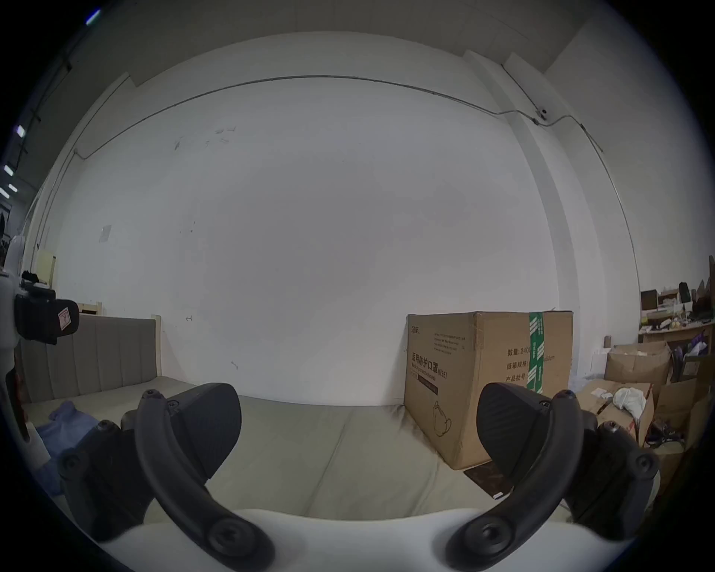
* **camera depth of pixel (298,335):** 105.5 cm
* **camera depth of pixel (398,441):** 65.7 cm
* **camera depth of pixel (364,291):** 112.6 cm
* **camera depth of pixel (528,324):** 52.4 cm
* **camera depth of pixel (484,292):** 118.5 cm
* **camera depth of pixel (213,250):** 106.8 cm
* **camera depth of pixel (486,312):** 52.1 cm
